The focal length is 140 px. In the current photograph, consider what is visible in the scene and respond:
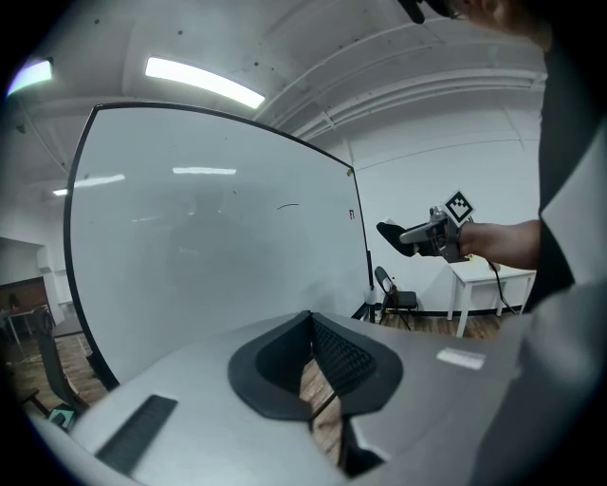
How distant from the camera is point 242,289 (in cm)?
35.0

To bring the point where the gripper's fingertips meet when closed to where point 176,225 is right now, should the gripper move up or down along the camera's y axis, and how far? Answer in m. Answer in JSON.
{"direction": "up", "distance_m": 0.090}

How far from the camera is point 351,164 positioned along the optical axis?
2.026 meters

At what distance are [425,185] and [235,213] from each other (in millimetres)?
2087

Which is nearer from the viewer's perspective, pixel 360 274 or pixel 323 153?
pixel 323 153

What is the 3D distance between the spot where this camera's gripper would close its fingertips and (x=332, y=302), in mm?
561

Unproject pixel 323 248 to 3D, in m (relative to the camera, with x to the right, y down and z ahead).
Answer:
(0.079, 0.027, 0.600)

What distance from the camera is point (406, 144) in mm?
1481

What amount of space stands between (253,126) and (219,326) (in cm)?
61.8

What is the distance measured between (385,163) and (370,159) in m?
0.237

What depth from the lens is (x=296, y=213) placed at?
1.665 ft

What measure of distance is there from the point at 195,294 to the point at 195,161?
12.77 inches

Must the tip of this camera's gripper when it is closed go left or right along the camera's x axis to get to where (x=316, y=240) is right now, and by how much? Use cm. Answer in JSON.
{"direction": "right", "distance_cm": 3.7}

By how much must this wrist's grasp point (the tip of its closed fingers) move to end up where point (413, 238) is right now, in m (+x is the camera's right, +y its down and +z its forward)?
(0.235, -0.060, 0.169)

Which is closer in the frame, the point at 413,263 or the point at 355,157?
the point at 413,263

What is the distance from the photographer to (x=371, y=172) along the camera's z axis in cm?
185.0

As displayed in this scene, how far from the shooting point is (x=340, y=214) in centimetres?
72.3

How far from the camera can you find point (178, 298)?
24.3 cm

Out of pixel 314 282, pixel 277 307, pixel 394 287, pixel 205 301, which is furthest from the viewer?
pixel 394 287

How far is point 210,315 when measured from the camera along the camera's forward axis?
285 millimetres

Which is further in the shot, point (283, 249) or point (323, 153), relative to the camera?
point (323, 153)

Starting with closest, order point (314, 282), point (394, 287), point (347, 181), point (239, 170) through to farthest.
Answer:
1. point (239, 170)
2. point (314, 282)
3. point (347, 181)
4. point (394, 287)

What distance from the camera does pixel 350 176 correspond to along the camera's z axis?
0.861 meters

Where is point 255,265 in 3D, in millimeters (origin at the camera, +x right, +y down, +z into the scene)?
(-138, 65, 384)

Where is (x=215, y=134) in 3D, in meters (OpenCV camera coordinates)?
(-0.256, -0.308, 0.314)

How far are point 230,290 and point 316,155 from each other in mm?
666

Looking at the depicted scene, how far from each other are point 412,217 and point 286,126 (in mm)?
2662
